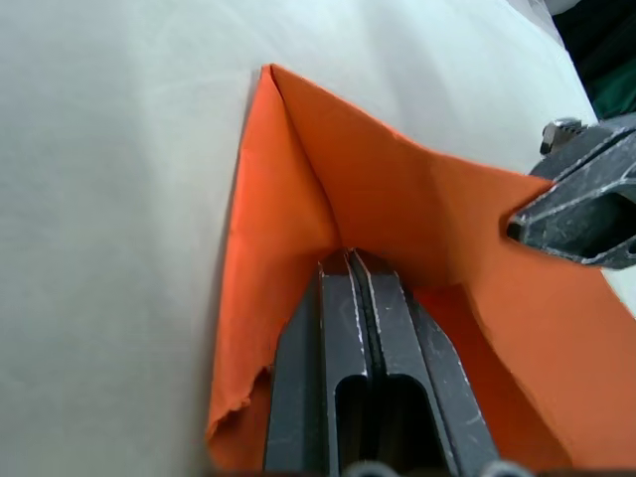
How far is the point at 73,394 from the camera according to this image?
0.064 metres

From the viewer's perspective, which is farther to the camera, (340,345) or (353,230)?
(353,230)

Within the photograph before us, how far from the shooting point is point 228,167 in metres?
0.100

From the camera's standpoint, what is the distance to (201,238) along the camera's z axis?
88 millimetres

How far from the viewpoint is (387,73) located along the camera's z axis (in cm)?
17.6

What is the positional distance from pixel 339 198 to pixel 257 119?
0.032 meters

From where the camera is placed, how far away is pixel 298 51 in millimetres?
138

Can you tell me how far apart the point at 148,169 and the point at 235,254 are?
0.027 metres

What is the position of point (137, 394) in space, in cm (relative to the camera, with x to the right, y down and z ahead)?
(-3.2, 2.8, 6.9)

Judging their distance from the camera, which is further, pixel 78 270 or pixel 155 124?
pixel 155 124

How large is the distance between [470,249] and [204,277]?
5.9cm

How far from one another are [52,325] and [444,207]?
3.02 inches

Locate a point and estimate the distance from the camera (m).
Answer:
[297, 128], 0.115 m

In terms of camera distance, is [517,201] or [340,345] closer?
[340,345]

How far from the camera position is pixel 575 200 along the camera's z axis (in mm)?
94

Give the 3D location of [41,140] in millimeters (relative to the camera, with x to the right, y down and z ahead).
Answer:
(-54, -19, 75)

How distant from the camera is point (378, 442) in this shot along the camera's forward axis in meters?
0.062

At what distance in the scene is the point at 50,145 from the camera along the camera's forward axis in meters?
0.076
